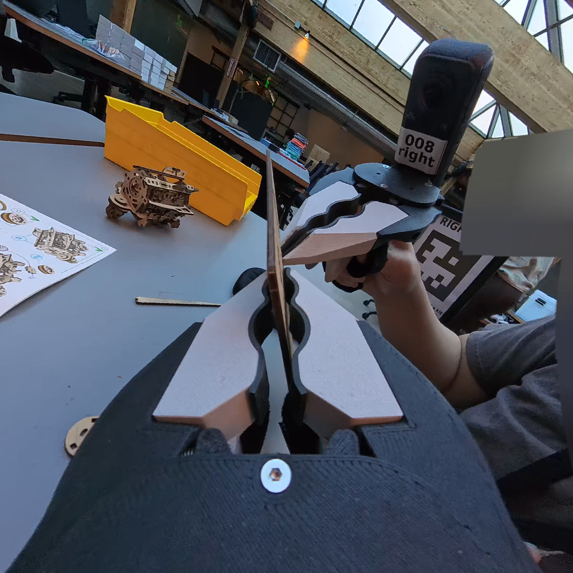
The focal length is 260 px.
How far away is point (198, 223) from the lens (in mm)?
495

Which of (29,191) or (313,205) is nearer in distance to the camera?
(313,205)

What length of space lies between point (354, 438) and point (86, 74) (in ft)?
11.110

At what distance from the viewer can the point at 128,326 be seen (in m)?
0.234

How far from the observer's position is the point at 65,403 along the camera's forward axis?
163 millimetres

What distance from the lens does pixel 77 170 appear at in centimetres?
41.5

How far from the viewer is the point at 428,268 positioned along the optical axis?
759 millimetres

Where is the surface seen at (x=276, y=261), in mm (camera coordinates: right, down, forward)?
(-4, -9, 100)

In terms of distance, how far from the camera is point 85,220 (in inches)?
12.67

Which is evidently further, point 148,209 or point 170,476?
point 148,209

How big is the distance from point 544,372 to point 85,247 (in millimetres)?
511

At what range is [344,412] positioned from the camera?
6.4cm

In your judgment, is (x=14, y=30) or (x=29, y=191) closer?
(x=29, y=191)

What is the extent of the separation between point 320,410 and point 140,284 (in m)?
0.278

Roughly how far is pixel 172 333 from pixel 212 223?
0.336 m

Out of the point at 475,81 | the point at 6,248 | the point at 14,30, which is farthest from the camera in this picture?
the point at 14,30

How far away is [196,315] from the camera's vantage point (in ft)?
0.962

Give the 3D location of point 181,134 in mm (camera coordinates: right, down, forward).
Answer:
(-263, -378, 660)

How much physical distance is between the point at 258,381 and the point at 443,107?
0.722 feet

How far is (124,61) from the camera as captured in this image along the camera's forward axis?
2.407m

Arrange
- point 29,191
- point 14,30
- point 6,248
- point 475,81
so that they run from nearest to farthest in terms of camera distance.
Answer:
1. point 475,81
2. point 6,248
3. point 29,191
4. point 14,30

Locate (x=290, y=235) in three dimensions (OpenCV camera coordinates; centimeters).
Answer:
(0.2, -3.2, 16.5)

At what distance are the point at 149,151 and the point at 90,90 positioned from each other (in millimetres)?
2988
